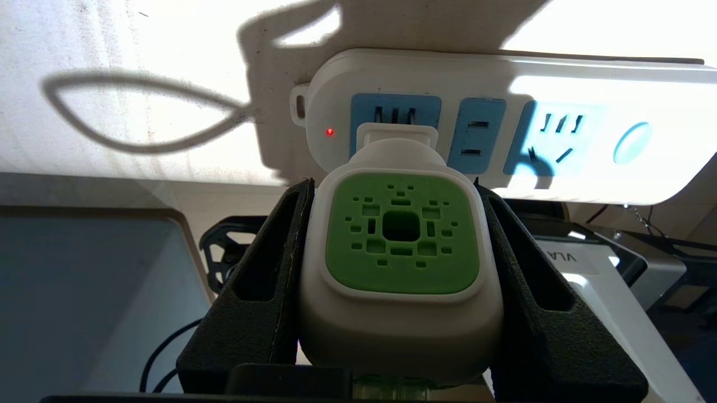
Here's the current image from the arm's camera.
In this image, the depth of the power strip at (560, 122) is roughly 153 mm.
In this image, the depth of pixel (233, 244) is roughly 440 mm.
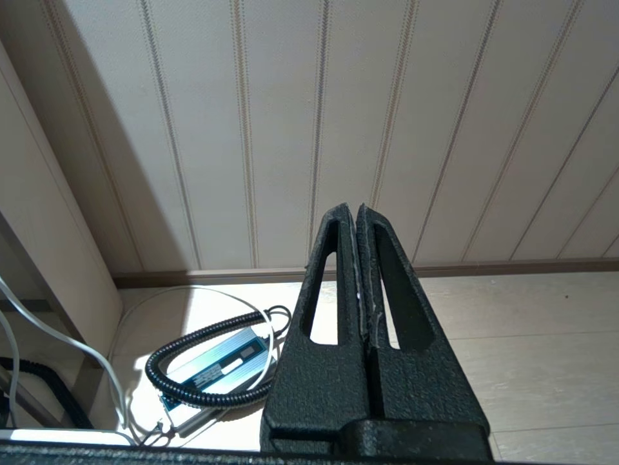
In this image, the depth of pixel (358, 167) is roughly 563 mm.
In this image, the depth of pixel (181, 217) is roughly 621 mm.
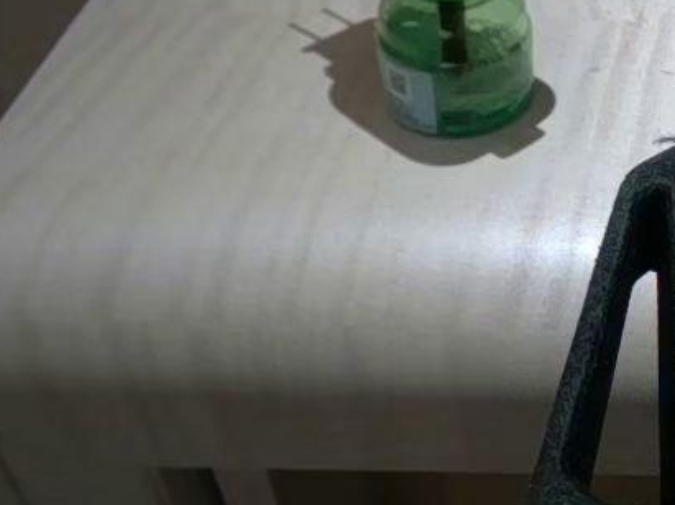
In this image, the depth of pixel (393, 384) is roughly 287 mm.
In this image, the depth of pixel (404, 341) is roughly 282 mm.
